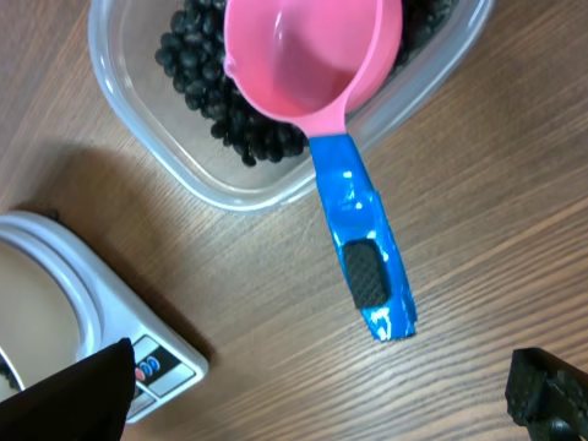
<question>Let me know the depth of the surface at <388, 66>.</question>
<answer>approx. 145 millimeters</answer>
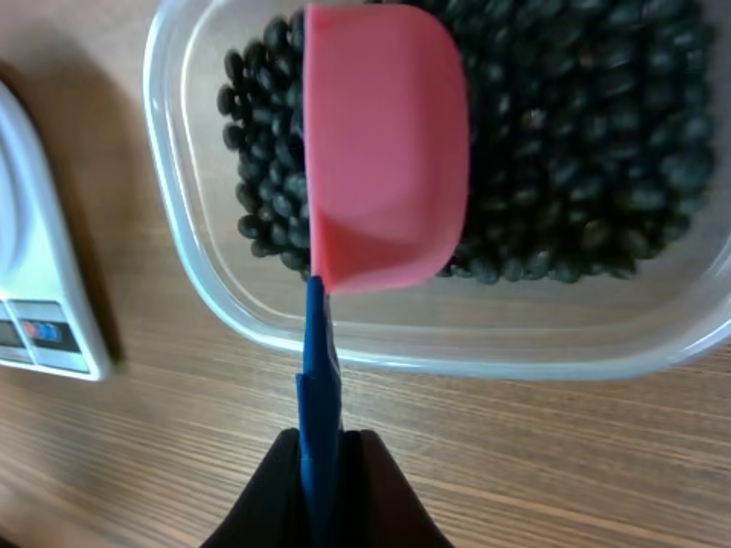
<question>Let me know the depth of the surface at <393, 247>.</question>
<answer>approx. 132 millimeters</answer>
